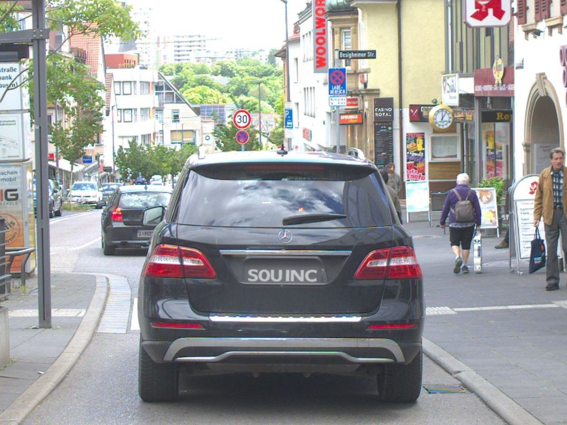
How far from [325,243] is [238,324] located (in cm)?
74

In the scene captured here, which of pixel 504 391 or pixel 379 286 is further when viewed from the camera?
pixel 504 391

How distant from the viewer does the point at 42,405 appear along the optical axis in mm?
10269

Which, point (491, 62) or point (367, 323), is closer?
point (367, 323)

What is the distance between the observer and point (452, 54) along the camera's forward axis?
174 feet

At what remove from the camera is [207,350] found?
9470mm

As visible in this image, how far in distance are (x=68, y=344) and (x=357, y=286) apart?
17.0 ft

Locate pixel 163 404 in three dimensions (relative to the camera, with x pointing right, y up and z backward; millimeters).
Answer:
(-778, -1237, -10006)

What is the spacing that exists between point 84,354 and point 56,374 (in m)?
1.34

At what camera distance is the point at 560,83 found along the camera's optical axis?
23.6 m

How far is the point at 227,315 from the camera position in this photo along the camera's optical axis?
958 centimetres

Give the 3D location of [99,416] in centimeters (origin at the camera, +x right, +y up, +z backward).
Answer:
(-120, -132, -1004)

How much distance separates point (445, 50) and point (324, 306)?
4417 cm

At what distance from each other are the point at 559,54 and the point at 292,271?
1527cm

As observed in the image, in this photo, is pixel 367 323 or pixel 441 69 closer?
pixel 367 323

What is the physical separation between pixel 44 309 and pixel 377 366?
919 centimetres

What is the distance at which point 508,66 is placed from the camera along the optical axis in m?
43.0

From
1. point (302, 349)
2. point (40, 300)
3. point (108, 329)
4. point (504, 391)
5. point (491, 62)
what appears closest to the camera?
point (302, 349)

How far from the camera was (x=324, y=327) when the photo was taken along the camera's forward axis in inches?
372

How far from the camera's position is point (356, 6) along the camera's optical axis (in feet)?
184

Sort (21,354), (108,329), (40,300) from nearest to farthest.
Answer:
(21,354) < (108,329) < (40,300)

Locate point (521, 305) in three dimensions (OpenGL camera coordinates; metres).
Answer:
(2.76, -1.07, -18.00)

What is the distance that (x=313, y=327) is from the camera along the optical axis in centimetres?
949
